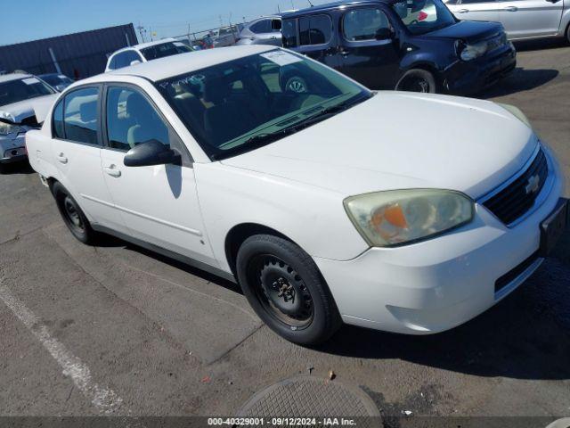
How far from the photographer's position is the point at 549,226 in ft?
8.44

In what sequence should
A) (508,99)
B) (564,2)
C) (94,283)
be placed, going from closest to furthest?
(94,283), (508,99), (564,2)

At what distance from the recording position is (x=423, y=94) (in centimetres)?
381

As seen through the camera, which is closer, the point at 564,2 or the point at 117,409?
the point at 117,409

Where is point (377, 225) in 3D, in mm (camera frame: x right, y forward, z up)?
(429, 2338, -52)

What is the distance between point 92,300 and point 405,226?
9.24 ft

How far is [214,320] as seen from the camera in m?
3.49

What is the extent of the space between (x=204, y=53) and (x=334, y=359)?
2.63m

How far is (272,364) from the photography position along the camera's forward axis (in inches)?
117

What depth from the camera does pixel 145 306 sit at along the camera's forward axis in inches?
151

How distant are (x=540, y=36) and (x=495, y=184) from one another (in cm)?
951

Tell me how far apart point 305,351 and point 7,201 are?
6.18 m

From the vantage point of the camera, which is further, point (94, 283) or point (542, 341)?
point (94, 283)

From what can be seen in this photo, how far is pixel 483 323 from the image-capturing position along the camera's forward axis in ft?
9.69

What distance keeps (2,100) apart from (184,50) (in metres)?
5.48

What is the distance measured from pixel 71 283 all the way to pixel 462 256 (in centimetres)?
348

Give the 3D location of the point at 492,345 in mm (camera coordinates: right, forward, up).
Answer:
(1147, 2779, -728)

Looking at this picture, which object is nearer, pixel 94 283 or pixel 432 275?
pixel 432 275

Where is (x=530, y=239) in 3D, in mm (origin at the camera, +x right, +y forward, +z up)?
(1219, 2492, -126)

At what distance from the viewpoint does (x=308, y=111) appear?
3.49 m

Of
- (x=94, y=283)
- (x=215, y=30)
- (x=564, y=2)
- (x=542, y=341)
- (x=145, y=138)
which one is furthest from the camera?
(x=215, y=30)

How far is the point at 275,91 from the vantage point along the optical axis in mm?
3736

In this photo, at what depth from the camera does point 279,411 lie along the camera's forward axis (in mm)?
2600
